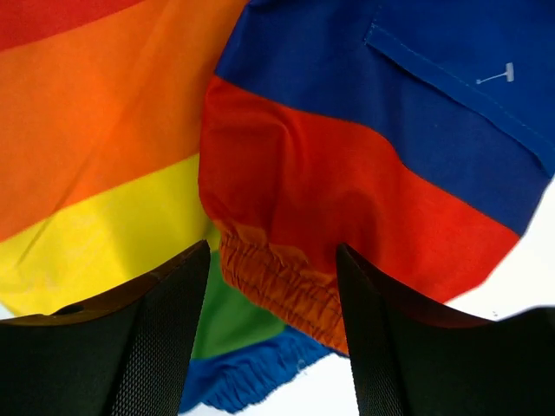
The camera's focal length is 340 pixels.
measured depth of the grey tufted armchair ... Not in this picture
the blue patch pocket near (451, 95) depth (from camera) ... 17.8 centimeters
